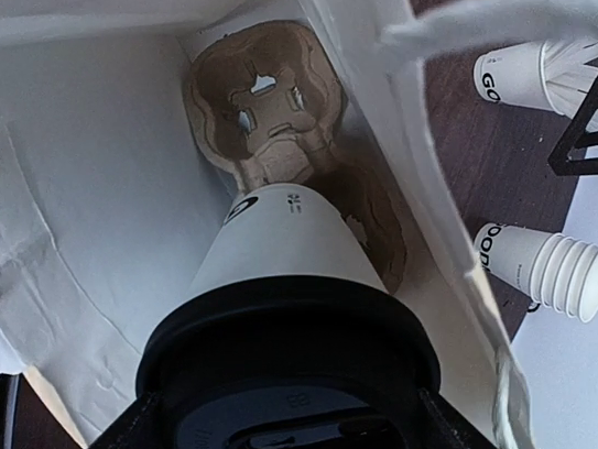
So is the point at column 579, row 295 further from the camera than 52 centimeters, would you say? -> no
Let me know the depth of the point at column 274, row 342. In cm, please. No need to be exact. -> about 8 centimeters
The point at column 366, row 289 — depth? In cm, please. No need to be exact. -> about 9 centimeters
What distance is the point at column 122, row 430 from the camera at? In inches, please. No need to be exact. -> about 3 inches
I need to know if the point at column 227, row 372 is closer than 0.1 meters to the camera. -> yes
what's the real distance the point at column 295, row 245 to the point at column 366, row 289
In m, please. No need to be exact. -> about 0.03 meters
